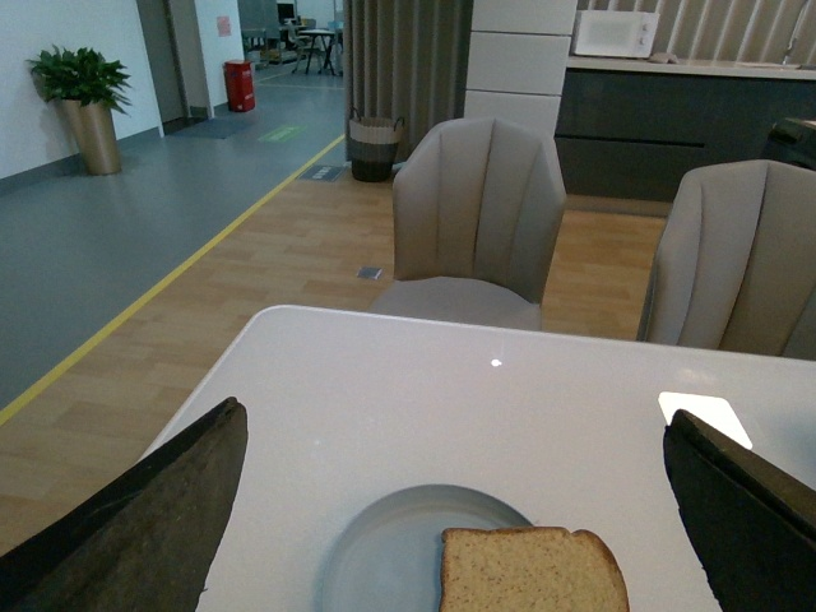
Query: What distance is the plate at pixel [381, 548] from the camera at?
(A) 44.7 centimetres (B) 94.5 centimetres (C) 21.2 centimetres (D) 10.0 centimetres
Result: A
Query: sideways move needed to align with the plate at pixel [381, 548]?
(A) right 3.1 centimetres (B) left 3.1 centimetres
Result: B
Query: Per the end effector's camera, does it need to go up or down to point at the plate at pixel [381, 548]?
(A) up (B) down
Result: B
